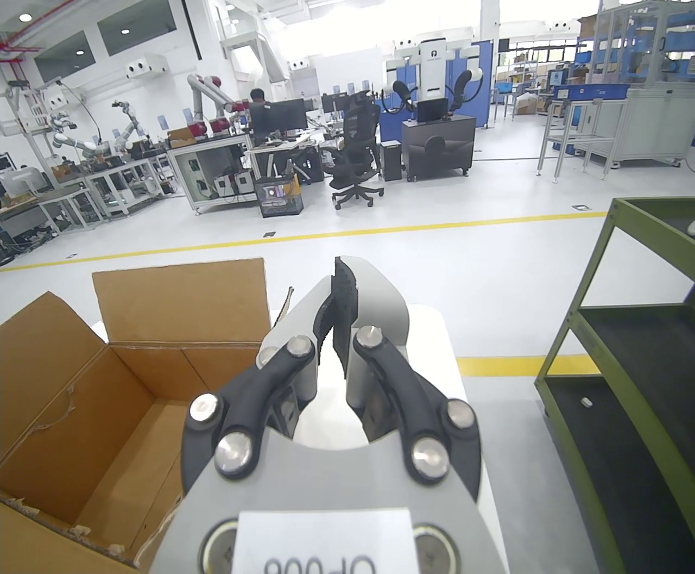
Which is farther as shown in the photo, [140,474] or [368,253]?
[368,253]

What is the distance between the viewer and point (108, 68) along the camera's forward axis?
4438mm

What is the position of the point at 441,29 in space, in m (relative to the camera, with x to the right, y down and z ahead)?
(1.986, -4.660, 4.545)

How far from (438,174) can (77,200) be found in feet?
18.384

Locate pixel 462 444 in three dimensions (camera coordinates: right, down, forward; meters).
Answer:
(0.031, 0.041, 0.062)

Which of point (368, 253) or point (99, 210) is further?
point (99, 210)

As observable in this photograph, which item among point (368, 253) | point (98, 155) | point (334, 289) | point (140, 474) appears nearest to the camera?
point (334, 289)

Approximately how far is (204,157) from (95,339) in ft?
12.274

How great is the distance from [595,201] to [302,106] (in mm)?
3294

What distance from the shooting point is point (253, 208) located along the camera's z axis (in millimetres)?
3578

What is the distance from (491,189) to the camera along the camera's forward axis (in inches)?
111.08

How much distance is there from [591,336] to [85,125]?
6.798m

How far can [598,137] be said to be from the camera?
8.370 feet

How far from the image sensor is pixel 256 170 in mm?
3247

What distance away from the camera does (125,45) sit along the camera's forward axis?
4.295 metres

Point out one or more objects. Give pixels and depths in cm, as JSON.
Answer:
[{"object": "green cart", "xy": [598, 336], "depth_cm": 60.8}]

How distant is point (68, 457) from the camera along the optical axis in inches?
13.27

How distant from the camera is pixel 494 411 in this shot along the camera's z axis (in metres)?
0.933
